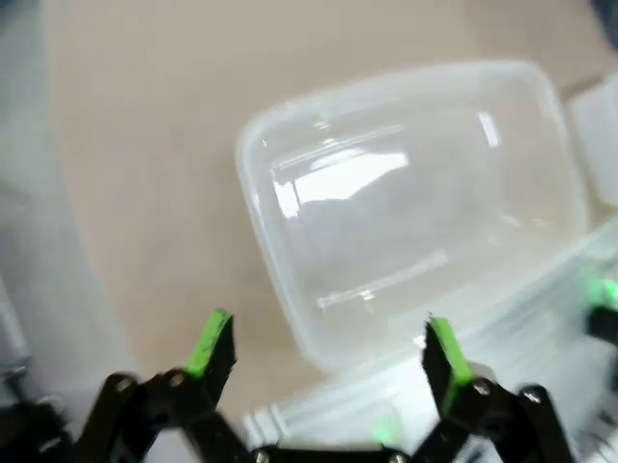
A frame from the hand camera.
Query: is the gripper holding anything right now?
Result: No, the jaws are open with nothing gripped between them.
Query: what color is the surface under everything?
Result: Tan or light brown
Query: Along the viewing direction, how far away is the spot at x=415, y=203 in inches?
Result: 14.4
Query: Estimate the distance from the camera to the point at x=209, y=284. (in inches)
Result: 13.4
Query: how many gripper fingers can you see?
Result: Two
